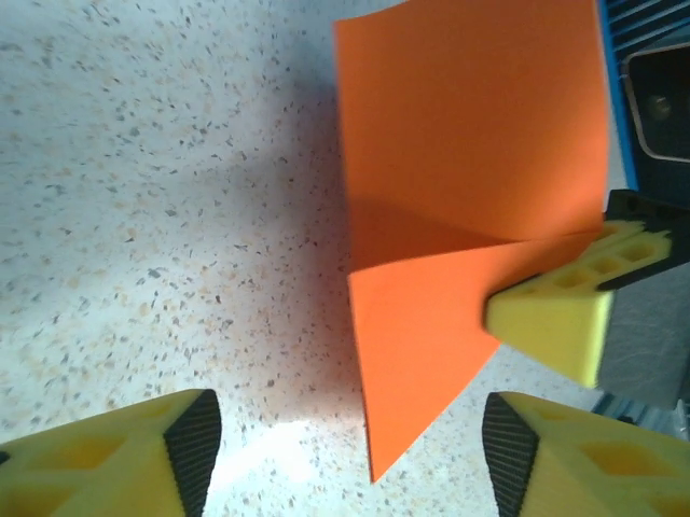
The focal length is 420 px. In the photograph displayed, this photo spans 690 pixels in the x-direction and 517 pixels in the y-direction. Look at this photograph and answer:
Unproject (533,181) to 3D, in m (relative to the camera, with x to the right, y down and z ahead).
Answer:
(0.063, -0.026, 0.140)

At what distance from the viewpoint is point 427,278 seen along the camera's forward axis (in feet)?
0.473

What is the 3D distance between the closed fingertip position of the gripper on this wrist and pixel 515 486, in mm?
36

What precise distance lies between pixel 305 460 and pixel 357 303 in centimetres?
11.1

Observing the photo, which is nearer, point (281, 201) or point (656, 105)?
point (656, 105)

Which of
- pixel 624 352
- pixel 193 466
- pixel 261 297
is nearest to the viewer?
pixel 193 466

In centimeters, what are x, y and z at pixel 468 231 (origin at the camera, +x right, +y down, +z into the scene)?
(4.3, -0.9, 14.7)

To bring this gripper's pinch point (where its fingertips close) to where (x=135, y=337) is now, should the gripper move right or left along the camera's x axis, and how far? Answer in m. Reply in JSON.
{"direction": "left", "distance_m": 0.084}

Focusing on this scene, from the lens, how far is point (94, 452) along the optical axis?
0.071m

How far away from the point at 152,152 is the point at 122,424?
13.2 centimetres

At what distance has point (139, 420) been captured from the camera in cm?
7.4

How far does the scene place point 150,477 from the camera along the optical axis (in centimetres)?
6.9

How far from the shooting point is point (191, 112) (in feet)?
0.608

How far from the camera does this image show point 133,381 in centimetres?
16.3

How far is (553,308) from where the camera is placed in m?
0.135

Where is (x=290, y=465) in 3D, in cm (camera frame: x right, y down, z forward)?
(-2.7, 10.1, 20.4)

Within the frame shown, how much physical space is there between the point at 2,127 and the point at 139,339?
89 mm

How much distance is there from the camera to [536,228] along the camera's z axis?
0.142 metres

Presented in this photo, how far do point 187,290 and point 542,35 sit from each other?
0.165m

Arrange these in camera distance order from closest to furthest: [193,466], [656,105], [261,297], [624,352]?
[193,466] < [624,352] < [656,105] < [261,297]

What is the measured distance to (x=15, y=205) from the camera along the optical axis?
144 millimetres

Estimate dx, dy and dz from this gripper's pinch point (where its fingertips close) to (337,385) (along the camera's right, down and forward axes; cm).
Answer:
(-0.5, 3.4, 13.2)

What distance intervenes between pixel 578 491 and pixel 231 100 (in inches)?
7.71

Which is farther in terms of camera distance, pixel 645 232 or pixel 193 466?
pixel 645 232

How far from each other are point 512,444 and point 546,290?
0.071 meters

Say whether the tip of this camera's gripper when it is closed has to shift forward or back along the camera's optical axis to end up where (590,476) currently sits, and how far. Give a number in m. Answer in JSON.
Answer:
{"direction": "back", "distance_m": 0.034}
